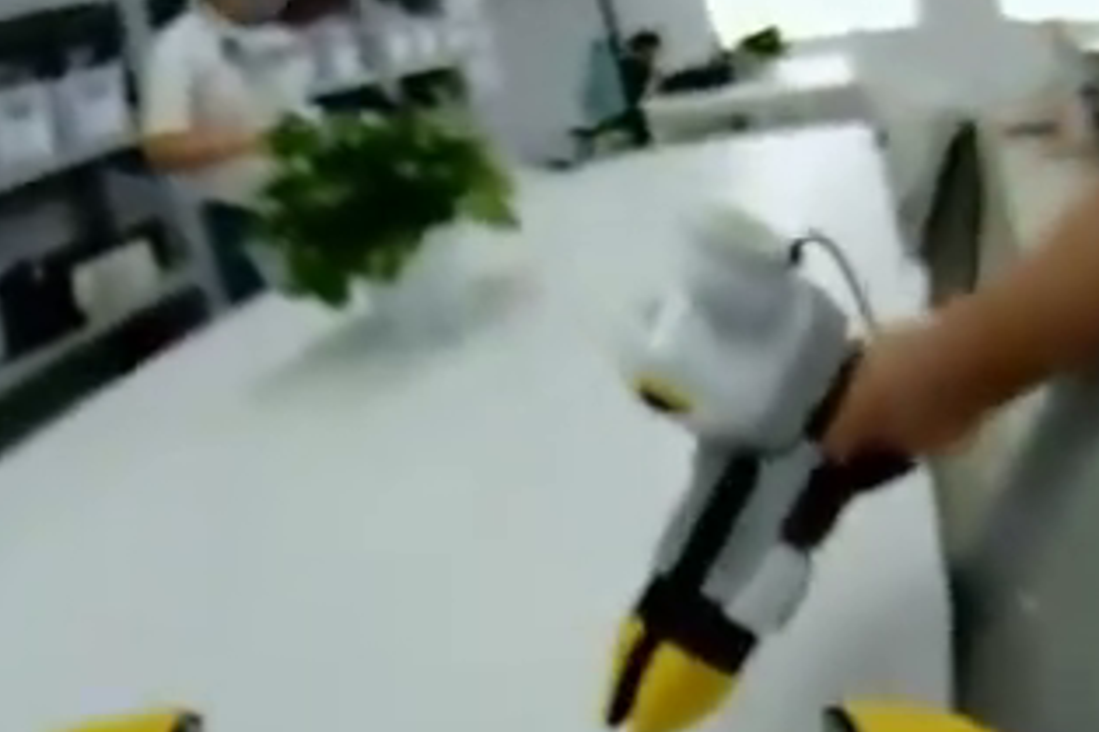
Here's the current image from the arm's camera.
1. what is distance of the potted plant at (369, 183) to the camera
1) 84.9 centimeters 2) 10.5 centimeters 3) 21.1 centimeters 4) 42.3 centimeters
1
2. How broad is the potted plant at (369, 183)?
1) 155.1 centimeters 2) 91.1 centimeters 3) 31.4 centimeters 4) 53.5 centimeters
3
